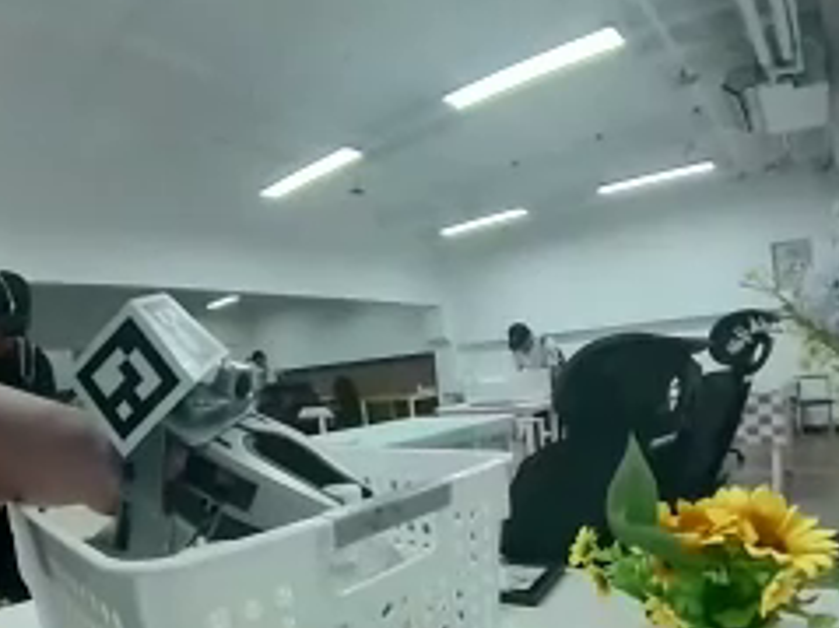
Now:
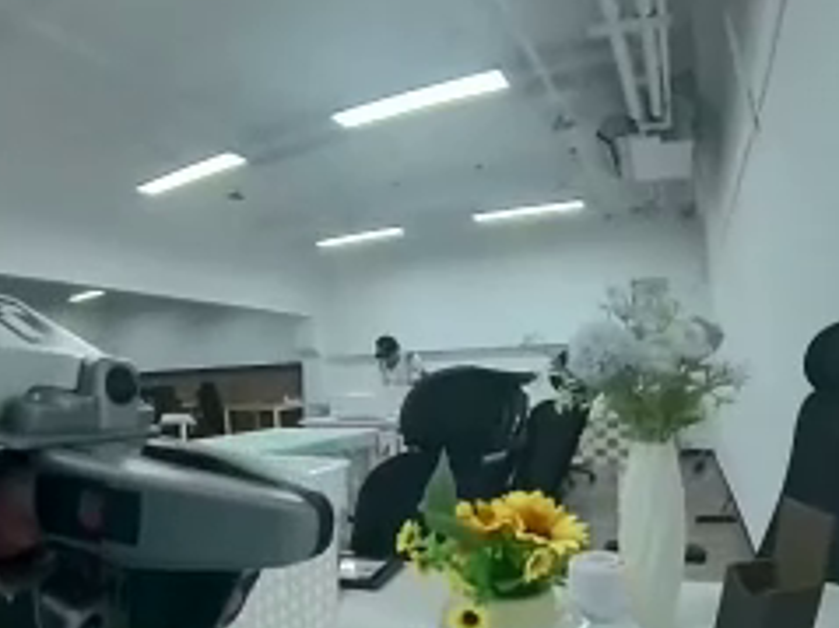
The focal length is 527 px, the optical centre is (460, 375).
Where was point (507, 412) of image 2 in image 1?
[676, 386]
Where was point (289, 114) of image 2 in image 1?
[400, 102]
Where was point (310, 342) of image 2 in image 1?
[441, 331]
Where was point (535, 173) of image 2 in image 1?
[659, 137]
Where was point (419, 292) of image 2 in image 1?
[548, 274]
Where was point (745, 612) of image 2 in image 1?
out of view
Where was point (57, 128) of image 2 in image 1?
[178, 143]
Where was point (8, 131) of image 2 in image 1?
[131, 151]
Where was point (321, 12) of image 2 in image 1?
out of view
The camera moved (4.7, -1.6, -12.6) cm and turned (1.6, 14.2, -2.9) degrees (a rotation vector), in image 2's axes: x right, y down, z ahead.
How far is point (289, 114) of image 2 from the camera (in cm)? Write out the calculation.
Same point in image 1: (400, 102)
Lens distortion: too large to triangulate
Estimated depth ≈ 449.3 cm
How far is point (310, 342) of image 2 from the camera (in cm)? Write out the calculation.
Same point in image 1: (441, 331)
Lens distortion: small
Corrected for the turn = (441, 331) rotated by (-1.6, -14.2, 2.9) degrees = (308, 340)
Parallax in x = 308 - 310 = -2 px, too small to triangulate
Estimated depth ≈ 612.4 cm
